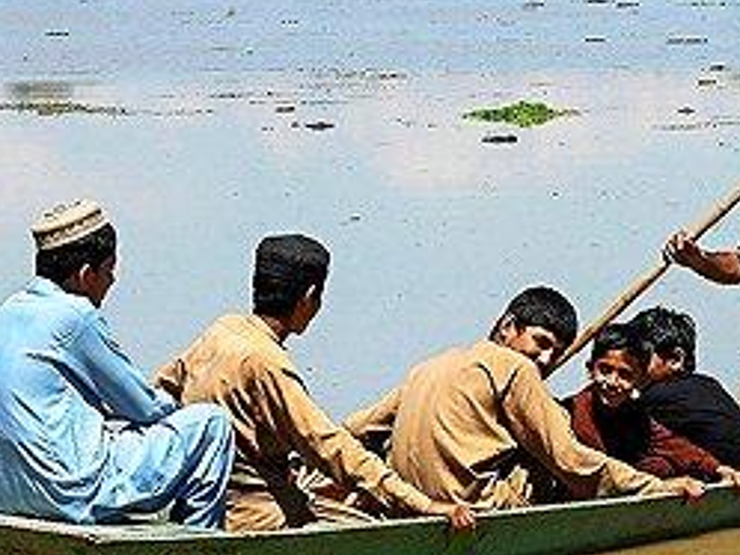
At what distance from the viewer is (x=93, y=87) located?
33.1m

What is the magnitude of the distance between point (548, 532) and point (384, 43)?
33695mm

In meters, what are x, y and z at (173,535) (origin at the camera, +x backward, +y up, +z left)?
(-8.60, -0.75, 0.57)

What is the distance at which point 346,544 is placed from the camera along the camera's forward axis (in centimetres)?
898

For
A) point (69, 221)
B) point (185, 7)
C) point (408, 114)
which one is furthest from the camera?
point (185, 7)

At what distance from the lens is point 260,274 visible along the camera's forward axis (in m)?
8.98

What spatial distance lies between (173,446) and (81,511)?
334 mm

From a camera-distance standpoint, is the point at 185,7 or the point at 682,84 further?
the point at 185,7

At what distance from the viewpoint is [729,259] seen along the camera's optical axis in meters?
11.0

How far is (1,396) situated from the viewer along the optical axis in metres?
8.65

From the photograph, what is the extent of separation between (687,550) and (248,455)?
167 centimetres

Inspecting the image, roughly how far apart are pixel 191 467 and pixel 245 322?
0.58m

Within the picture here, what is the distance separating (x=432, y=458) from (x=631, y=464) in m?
0.92

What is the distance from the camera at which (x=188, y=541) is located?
8.62 meters

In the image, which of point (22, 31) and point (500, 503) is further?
point (22, 31)

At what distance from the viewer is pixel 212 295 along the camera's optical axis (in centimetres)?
1556

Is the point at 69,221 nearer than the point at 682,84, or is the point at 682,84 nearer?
the point at 69,221

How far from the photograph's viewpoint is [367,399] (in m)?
12.4

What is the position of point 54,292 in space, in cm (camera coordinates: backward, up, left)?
(-869, -4, 92)

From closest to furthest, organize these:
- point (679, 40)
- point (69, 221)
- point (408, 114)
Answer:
point (69, 221)
point (408, 114)
point (679, 40)

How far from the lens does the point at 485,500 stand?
375 inches

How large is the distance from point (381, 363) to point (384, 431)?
3.45m

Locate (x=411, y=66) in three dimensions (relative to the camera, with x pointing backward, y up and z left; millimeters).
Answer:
(-36039, 2552, -505)
